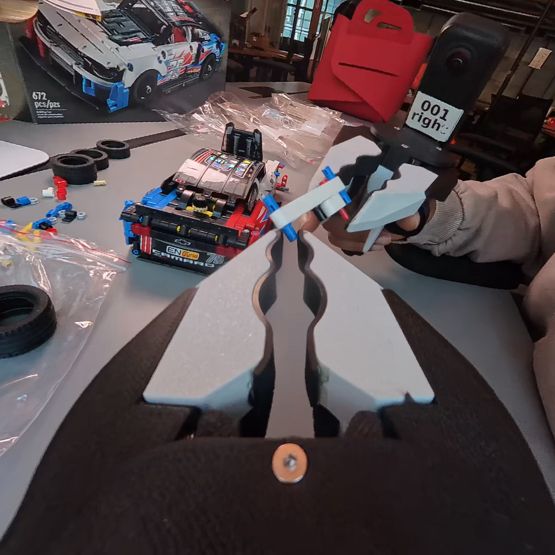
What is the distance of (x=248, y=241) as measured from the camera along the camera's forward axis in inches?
9.91

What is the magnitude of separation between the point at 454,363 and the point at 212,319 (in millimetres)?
64

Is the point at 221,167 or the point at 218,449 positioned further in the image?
the point at 221,167

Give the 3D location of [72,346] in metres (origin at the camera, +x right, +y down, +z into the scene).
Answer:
(-0.131, 0.043, 0.200)

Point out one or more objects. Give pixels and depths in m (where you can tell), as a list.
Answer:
- red paper carton [366, 61]: 0.858 m
- grey tabletop [142, 294]: 0.246 m
- clear plastic bag [15, 385]

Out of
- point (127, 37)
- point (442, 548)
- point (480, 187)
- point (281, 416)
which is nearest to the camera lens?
point (442, 548)

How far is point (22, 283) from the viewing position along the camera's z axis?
0.229 meters

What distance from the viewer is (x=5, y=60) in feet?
1.370

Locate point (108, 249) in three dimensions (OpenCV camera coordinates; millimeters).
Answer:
(-154, -27, 277)

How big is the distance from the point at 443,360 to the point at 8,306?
0.255 meters

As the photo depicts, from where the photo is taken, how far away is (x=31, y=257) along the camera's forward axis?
239 mm

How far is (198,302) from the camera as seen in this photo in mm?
92

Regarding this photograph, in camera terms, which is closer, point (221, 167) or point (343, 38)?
point (221, 167)

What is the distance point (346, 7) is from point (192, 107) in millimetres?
1107

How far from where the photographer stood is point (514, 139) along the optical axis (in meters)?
3.029

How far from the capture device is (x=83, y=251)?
0.258 meters

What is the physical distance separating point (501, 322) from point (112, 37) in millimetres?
690

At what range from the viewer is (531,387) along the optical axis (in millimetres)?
245
